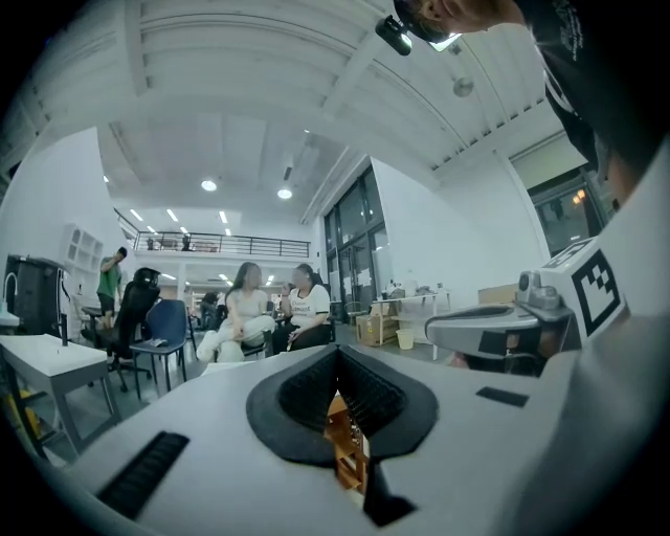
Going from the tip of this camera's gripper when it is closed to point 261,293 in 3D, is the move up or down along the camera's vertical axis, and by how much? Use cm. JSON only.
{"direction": "down", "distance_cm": 21.0}

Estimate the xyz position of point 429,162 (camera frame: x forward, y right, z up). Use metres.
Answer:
(1.944, 1.442, 1.586)

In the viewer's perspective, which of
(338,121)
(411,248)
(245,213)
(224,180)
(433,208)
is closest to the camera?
(338,121)

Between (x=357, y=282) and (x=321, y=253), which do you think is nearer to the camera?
(x=357, y=282)

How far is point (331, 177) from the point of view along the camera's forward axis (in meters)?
4.781

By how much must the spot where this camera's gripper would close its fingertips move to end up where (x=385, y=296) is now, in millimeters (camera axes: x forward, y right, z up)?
(2218, 765, -411)

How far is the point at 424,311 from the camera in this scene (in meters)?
2.221

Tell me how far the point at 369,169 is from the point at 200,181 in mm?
5933

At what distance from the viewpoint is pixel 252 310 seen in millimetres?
1271

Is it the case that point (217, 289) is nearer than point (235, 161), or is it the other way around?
point (235, 161)

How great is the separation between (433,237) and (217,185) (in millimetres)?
7101

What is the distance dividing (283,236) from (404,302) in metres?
5.591

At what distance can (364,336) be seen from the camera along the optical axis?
101.09 inches

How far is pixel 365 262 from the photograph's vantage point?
4.276 m

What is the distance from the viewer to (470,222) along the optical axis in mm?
1796

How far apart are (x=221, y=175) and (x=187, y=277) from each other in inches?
152.25

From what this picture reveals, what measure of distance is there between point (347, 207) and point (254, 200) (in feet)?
12.335

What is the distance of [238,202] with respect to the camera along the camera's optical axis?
5410 millimetres

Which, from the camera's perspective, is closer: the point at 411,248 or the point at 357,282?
the point at 411,248

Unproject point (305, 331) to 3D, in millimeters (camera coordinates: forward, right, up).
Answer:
(1289, -257, -559)

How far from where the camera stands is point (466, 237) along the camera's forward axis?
1.864 metres

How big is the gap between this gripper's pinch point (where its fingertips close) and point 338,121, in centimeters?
177.2

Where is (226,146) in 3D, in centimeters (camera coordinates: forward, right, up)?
(350.7, -326.6, 363.8)

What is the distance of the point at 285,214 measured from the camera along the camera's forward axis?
655.8cm

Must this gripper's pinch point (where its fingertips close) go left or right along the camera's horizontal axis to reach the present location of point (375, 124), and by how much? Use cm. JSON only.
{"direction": "right", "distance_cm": 42.8}

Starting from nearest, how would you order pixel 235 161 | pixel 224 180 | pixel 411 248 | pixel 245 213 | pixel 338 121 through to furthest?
pixel 338 121
pixel 411 248
pixel 235 161
pixel 224 180
pixel 245 213

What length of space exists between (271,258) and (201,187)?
3923 mm
